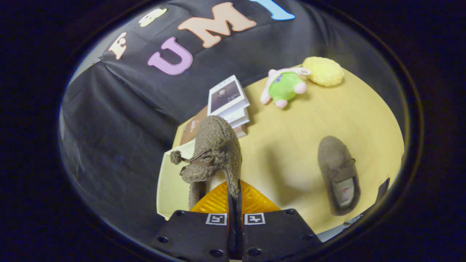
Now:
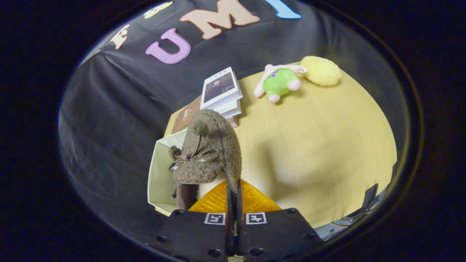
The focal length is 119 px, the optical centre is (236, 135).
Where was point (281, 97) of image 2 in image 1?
[289, 102]
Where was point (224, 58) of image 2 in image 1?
[226, 66]
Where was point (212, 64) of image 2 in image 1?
[215, 74]
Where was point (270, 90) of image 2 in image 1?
[276, 95]
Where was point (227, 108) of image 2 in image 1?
[235, 117]
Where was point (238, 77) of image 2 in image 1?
[243, 85]
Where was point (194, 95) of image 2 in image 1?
[201, 106]
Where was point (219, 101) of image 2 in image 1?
[226, 110]
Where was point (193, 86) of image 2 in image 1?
[199, 97]
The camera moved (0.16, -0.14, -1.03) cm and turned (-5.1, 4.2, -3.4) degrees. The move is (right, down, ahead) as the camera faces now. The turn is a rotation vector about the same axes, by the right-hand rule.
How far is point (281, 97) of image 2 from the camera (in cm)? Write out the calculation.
Same point in image 1: (289, 102)
Lens distortion: too large to triangulate
Depth ~ 42.5 cm
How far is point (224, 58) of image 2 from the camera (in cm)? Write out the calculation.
Same point in image 1: (226, 66)
Lens distortion: too large to triangulate
Depth ~ 62.2 cm
